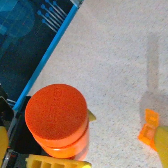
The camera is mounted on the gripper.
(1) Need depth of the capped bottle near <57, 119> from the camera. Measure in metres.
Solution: 0.117 meters.
